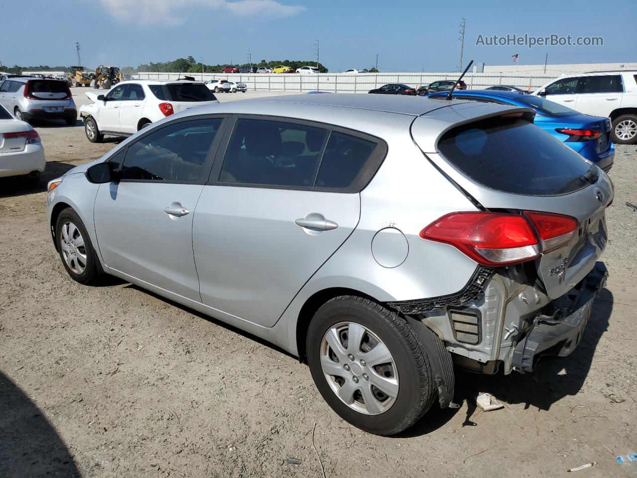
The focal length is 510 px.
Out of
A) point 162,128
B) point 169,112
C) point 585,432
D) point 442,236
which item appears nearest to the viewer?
point 442,236

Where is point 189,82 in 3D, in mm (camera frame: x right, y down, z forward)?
(-3261, -3954, 13008)

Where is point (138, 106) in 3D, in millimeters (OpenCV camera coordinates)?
(-4521, -3333, 12898)

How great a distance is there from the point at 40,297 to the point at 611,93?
14280 millimetres

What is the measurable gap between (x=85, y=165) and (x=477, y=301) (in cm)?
390

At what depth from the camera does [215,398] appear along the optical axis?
10.5 feet

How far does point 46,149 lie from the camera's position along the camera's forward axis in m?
13.0

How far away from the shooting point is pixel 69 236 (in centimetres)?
469

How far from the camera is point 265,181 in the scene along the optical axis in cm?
318

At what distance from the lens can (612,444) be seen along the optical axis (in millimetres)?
2789

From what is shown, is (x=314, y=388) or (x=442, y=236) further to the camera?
(x=314, y=388)

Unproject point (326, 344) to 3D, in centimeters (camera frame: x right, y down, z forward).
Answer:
(4, 60, 292)

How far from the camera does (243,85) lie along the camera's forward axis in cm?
4981

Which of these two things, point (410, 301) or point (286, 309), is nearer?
point (410, 301)

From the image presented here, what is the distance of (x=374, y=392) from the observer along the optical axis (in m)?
2.79

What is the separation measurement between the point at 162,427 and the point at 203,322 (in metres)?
1.28

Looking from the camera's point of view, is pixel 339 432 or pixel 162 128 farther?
pixel 162 128

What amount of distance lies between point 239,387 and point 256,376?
155 mm

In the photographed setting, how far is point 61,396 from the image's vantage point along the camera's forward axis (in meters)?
3.21

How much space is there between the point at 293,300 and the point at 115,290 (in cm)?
247

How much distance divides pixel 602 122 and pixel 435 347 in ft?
21.4

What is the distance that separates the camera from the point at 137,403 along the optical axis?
10.4ft

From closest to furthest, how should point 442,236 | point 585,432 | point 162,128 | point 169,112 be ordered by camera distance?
point 442,236, point 585,432, point 162,128, point 169,112
